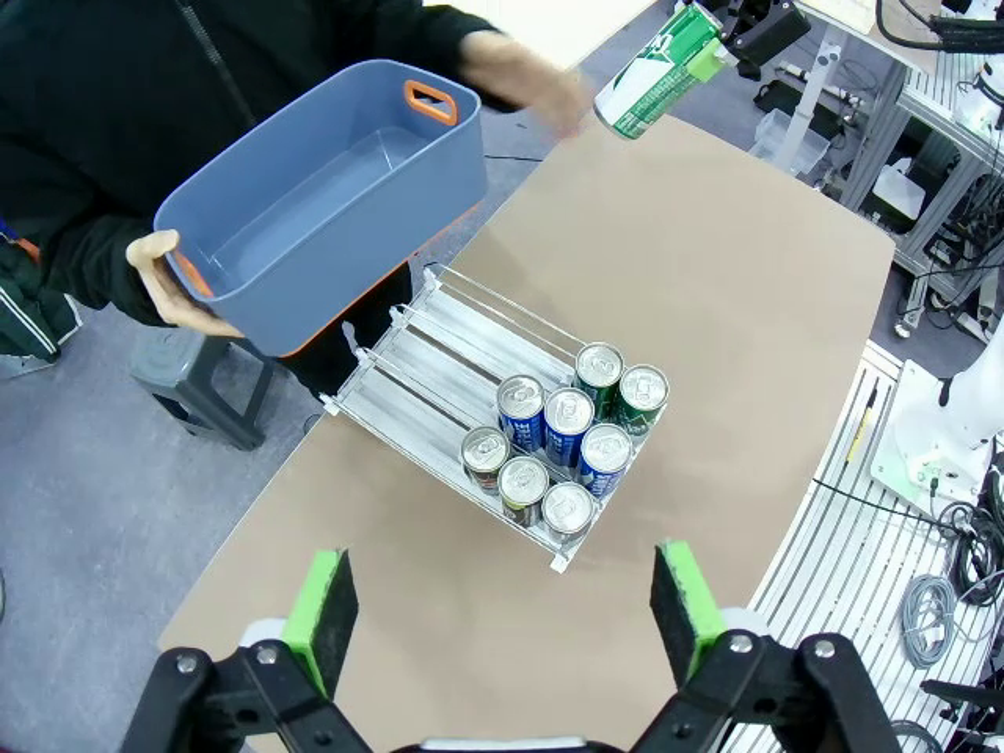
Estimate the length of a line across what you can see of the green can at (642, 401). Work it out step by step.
Actual size ≈ 4.9 cm
Endpoints: (619, 387), (659, 411)
Size in the image = √((659 - 619)² + (411 - 387)²) = 47 px
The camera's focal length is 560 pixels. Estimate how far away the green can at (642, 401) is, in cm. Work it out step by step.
Distance from the camera = focal length × actual size / size in the image = 560 × 4.9 / 47 = 58.4 cm
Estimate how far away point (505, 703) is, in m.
0.59
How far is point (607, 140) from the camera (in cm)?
90.1
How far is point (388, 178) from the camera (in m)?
0.44
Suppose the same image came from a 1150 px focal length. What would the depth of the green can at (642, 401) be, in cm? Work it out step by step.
Distance from the camera = focal length × actual size / size in the image = 1150 × 4.9 / 47 = 119.9 cm
